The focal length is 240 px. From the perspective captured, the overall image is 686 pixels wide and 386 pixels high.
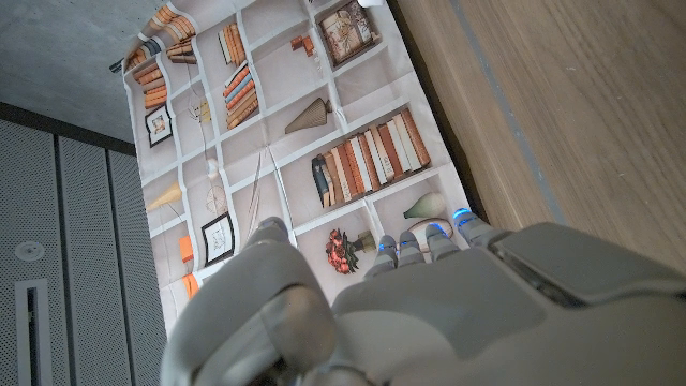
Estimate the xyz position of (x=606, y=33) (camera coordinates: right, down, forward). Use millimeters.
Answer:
(168, -101, 153)

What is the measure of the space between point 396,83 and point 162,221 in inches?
28.80

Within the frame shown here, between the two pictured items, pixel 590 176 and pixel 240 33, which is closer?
pixel 590 176

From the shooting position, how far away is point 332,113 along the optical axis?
0.584 m

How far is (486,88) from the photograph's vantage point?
0.317 m

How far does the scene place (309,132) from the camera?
0.598 metres

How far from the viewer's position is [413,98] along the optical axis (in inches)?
20.76

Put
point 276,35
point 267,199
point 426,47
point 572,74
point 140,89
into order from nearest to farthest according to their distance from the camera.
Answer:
point 572,74
point 426,47
point 267,199
point 276,35
point 140,89

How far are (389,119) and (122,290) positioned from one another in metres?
1.399

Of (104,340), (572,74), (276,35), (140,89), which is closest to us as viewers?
(572,74)

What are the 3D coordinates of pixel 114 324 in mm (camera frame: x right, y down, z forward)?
(-1034, 493, 1068)

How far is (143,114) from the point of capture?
30.17 inches

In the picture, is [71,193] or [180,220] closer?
[180,220]

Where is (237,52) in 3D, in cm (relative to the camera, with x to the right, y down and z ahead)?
(-30.9, -40.7, 68.9)

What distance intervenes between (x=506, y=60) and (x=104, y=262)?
1.585 meters

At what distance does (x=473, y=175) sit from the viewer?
47.6 centimetres

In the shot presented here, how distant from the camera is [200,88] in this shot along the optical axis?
716 mm

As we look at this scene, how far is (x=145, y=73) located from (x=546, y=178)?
42.22 inches

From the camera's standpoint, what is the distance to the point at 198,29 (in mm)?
731

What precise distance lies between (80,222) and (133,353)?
0.598 meters

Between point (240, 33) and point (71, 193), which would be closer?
point (240, 33)

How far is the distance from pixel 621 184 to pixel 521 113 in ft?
0.383

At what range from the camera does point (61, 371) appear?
0.916 metres
